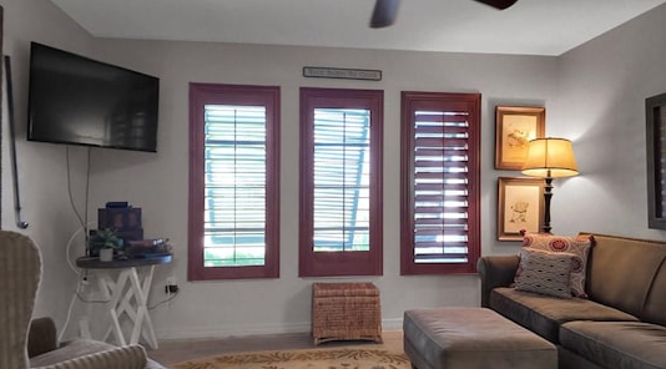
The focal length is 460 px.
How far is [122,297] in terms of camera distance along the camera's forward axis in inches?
151

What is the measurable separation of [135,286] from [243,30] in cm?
218

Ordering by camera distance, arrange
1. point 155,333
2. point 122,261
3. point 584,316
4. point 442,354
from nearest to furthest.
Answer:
point 442,354 → point 584,316 → point 122,261 → point 155,333

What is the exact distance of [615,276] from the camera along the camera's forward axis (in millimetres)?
3183

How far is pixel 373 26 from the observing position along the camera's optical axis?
2.65 metres

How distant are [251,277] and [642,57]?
3.56m

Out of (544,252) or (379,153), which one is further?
(379,153)

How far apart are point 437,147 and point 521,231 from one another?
1125 mm

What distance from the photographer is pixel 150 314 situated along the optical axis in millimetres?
3960

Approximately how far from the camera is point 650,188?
325cm

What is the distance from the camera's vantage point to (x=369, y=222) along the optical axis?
4.22 meters

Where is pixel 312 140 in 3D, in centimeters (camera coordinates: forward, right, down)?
(415, -18, -40)

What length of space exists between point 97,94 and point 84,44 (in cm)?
71

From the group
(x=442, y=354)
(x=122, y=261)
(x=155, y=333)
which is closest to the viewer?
(x=442, y=354)

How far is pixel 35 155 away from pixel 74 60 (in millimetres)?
691

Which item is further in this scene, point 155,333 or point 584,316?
point 155,333

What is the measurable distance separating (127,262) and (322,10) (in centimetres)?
230

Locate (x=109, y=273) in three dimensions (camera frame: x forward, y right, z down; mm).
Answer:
(3663, -1748, 697)

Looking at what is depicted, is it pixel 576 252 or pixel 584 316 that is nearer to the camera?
pixel 584 316

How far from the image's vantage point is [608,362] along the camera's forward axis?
2345 mm

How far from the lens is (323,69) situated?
13.7 ft

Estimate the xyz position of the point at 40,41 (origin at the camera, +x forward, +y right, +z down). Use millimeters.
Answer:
(3183, -1982, -969)

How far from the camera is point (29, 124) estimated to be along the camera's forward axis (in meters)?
2.90
